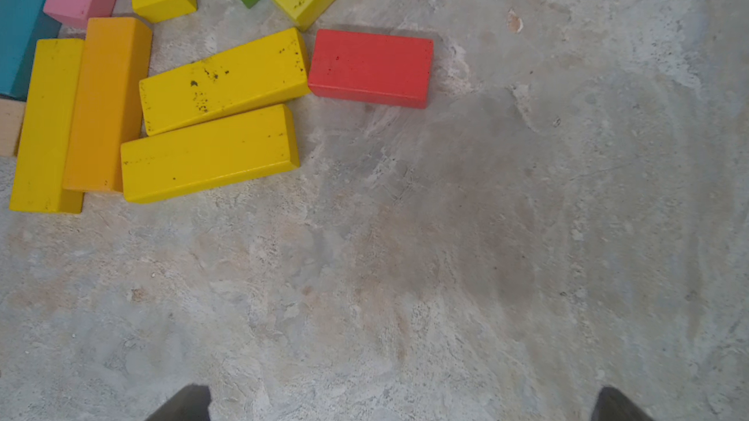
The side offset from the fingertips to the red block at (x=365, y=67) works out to 18 millimetres to the left.
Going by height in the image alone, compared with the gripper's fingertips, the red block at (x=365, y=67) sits higher.
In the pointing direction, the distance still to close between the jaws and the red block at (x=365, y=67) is 137 millimetres.
